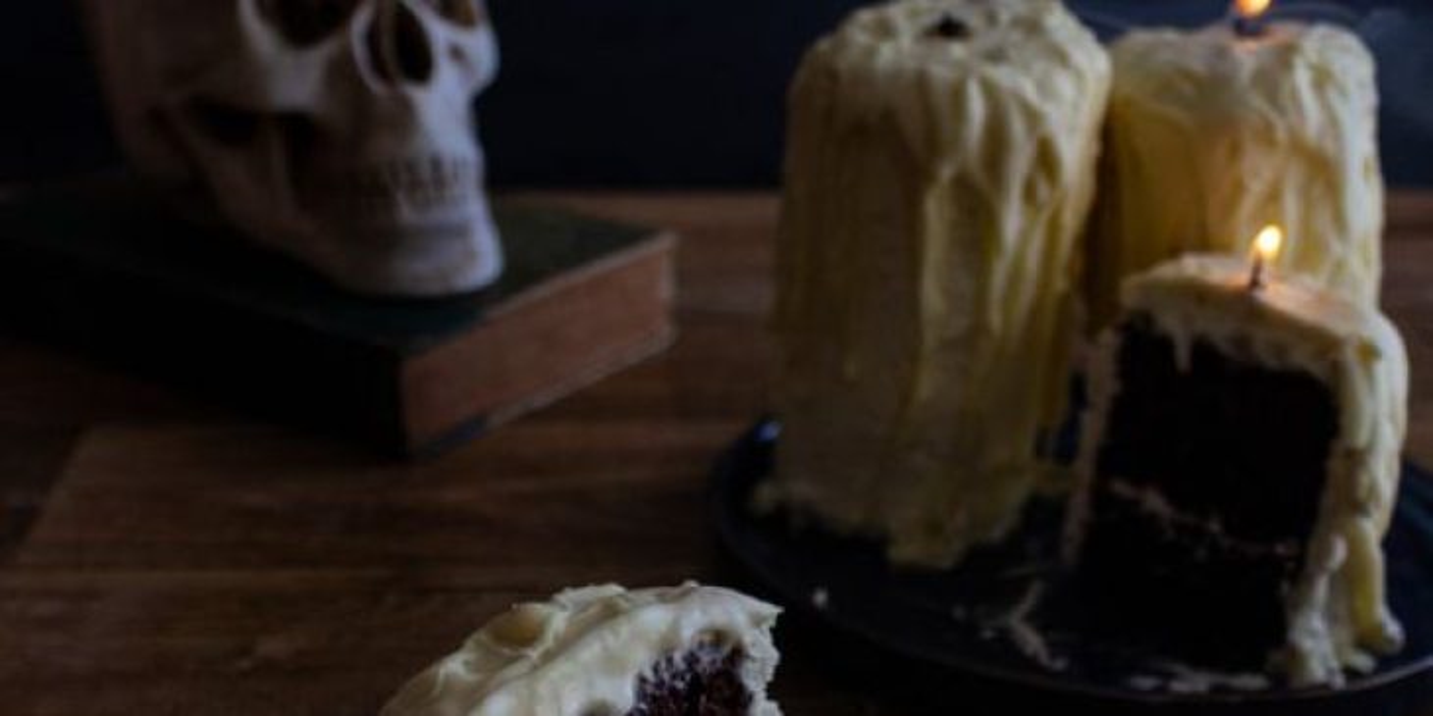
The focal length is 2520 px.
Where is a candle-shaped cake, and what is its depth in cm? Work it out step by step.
Location: (1243, 473)
Opposite edges: (1231, 257), (1251, 669)
Apparent size = √((1251 − 1231)² + (669 − 257)²) = 412 px
Physical size ≈ 11.5 cm
Distance from the camera = focal length × physical size / apparent size = 2520 × 11.5 / 412 = 70.3 cm
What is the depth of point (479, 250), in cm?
87.8
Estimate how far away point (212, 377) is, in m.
0.89
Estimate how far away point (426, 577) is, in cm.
76.3
